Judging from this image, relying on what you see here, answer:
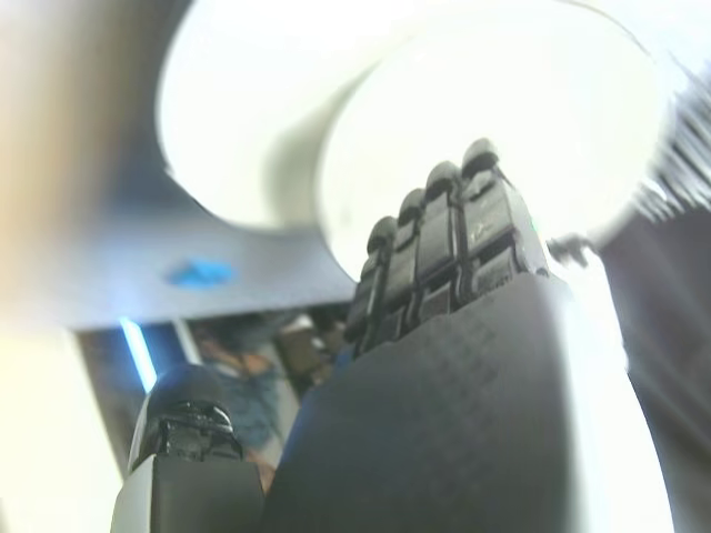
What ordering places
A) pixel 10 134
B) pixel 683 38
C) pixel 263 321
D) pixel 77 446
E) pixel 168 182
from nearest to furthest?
pixel 10 134, pixel 168 182, pixel 683 38, pixel 77 446, pixel 263 321

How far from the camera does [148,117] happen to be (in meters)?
0.130

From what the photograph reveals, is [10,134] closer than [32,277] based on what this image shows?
Yes

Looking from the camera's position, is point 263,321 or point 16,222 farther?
point 263,321

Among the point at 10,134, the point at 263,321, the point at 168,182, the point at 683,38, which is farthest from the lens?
the point at 263,321

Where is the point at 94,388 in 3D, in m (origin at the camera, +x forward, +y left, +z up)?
(0.444, 0.350, -0.128)

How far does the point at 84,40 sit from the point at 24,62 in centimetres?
1.7

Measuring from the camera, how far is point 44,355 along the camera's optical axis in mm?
424

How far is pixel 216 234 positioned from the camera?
23.1cm

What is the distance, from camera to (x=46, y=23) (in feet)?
0.292

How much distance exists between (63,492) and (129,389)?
0.126m

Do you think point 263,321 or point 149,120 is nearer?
point 149,120

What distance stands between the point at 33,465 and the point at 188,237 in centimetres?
37.0

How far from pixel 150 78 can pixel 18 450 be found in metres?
0.470

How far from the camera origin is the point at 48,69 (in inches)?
3.91

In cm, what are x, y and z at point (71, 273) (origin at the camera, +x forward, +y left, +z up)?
(19.7, 16.8, 0.6)

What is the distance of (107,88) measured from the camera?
11.3cm

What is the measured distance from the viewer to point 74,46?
9.7cm

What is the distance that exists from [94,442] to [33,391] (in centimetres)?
8.8

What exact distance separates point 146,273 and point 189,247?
0.115ft

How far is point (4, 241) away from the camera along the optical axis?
0.152 meters

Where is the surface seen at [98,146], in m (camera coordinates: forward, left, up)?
(0.131, 0.103, 0.050)

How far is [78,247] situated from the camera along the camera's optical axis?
0.588ft
